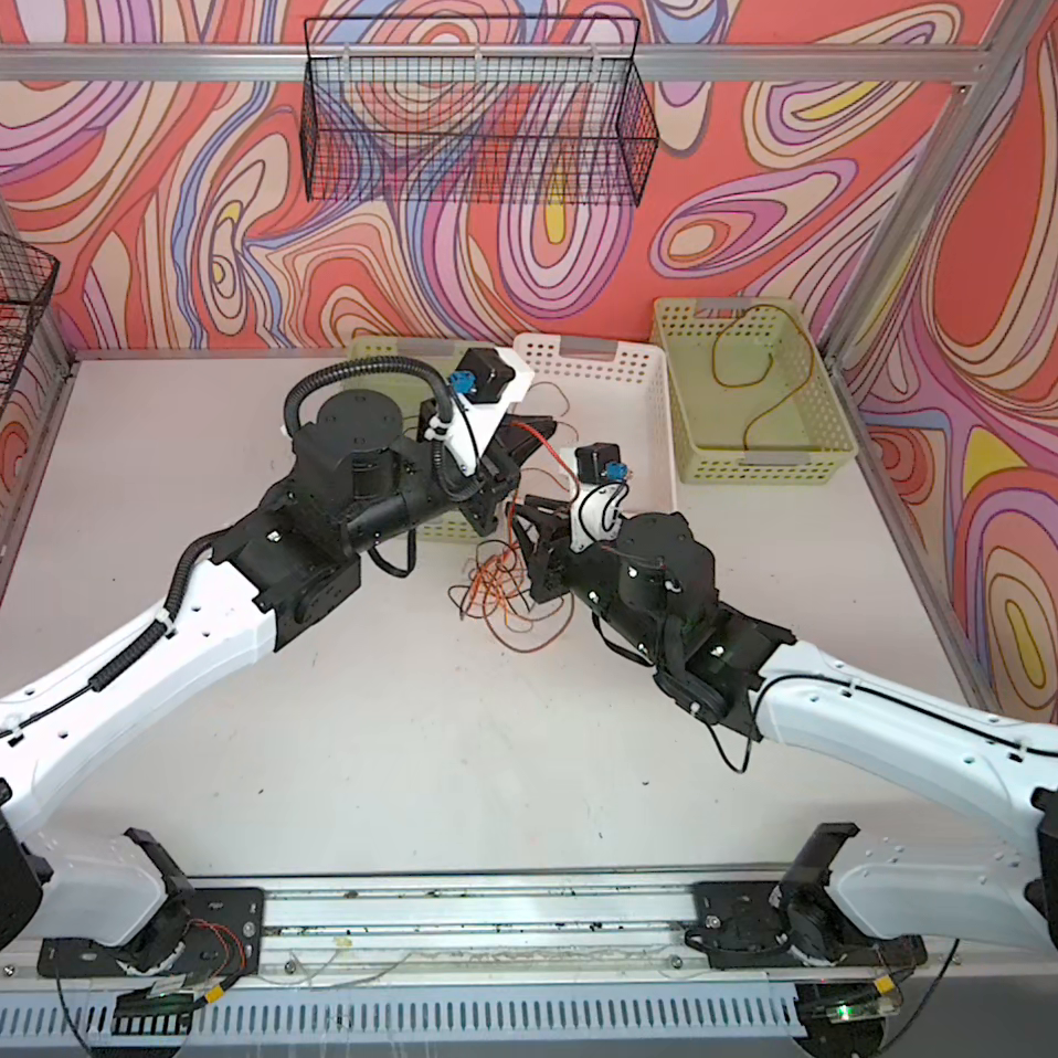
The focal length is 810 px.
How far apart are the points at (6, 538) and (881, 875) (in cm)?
102.3
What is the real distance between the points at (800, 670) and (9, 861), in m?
0.51
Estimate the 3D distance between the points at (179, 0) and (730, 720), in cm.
90.1
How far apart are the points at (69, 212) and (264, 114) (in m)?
0.31
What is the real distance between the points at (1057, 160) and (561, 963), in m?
0.95
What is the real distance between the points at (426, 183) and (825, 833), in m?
0.85
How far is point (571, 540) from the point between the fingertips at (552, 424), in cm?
10.8
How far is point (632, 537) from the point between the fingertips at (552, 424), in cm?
11.3
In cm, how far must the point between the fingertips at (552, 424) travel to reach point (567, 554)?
12.2
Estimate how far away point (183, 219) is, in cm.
110.4
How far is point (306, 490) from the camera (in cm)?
55.0
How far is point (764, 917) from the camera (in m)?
0.75
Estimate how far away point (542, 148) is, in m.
1.05
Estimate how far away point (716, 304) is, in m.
1.23
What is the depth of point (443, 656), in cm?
92.0
